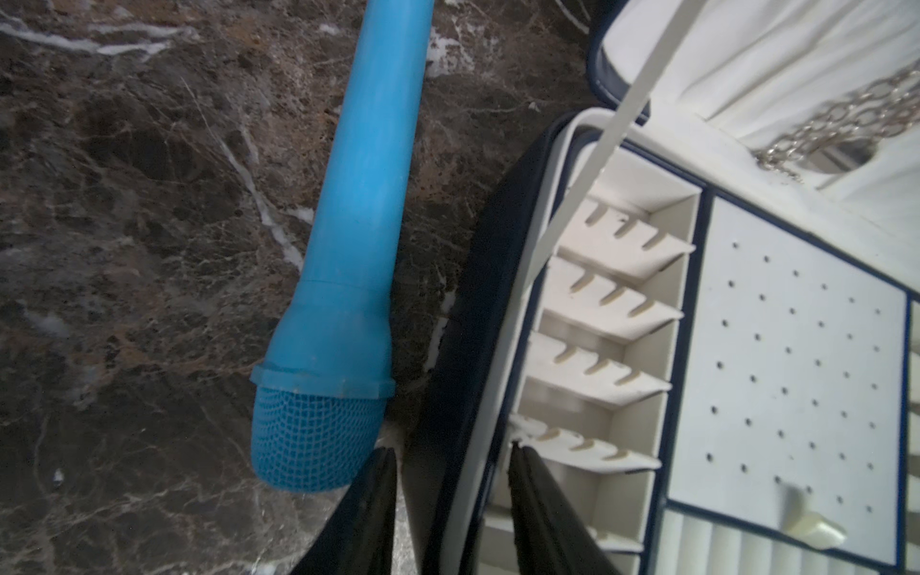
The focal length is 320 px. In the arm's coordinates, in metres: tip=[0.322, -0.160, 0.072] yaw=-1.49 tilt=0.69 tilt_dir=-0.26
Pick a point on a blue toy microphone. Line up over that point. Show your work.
Blue toy microphone: pixel (321, 376)
Where the gripper would land: (452, 461)
Gap right in the image ≈ -0.039 m
Gap up in the image ≈ 0.022 m
Image right, in the arm's axes = (cos(yaw), sin(yaw)) = (cos(-1.49), sin(-1.49)) = (0.081, -0.997)
Image up, in the arm's axes = (-sin(yaw), cos(yaw)) = (0.997, 0.081)
Move = gap right × image right + gap up × image up = -0.039 × (0.081, -0.997) + 0.022 × (0.997, 0.081) = (0.019, 0.041) m
New position = tip + move = (0.322, -0.160) + (0.019, 0.041) = (0.341, -0.119) m
Distance to move = √(0.019² + 0.041²) = 0.045 m
Lined up before the move (within 0.02 m)? 0.045 ≥ 0.02, so no
